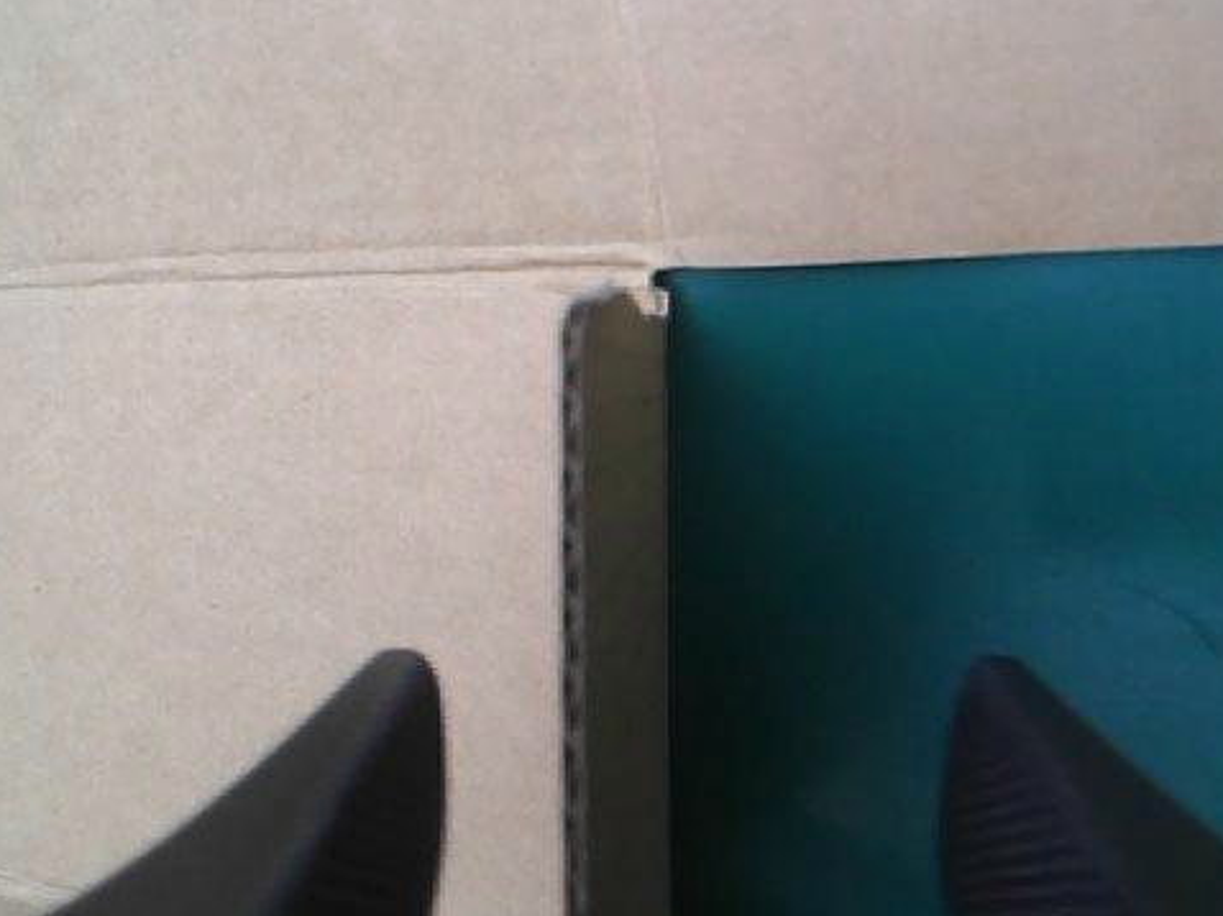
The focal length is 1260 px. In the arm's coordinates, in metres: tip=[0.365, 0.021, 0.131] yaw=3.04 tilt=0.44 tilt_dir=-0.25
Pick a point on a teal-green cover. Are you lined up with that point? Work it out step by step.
Teal-green cover: at (1093, 497)
Spot straight below the gripper: (848, 561)
Gap right in the image ≈ 0.029 m
Gap up in the image ≈ 0.014 m
Image right, in the arm's axes = (cos(yaw), sin(yaw)) = (cos(3.04), sin(3.04)) = (-0.995, 0.101)
Image up, in the arm's axes = (-sin(yaw), cos(yaw)) = (-0.101, -0.995)
Move = gap right * image right + gap up * image up = 0.029 * (-0.995, 0.101) + 0.014 * (-0.101, -0.995) = (-0.030, -0.011) m
New position = tip + move = (0.365, 0.021) + (-0.030, -0.011) = (0.335, 0.010) m
Length of the move = sqrt((-0.030)^2 + (-0.011)^2) = 0.032 m
Lined up (within 0.02 m)? 0.032 >= 0.02, so no
